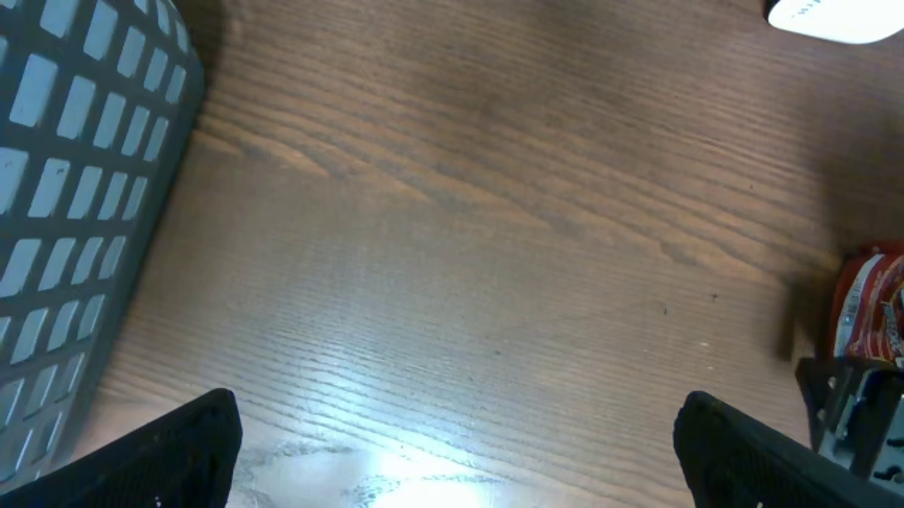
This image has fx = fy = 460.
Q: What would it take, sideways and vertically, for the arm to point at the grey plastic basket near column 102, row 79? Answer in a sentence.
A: You'd go 15.8cm left and 5.3cm up.
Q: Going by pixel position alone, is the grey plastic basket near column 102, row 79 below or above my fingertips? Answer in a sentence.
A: The grey plastic basket near column 102, row 79 appears above the fingertips in the shot.
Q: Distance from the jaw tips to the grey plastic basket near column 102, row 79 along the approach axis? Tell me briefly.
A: 14.6cm.
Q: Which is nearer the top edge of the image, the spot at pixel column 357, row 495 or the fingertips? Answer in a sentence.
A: The fingertips are nearer the top of the image than the spot at pixel column 357, row 495.
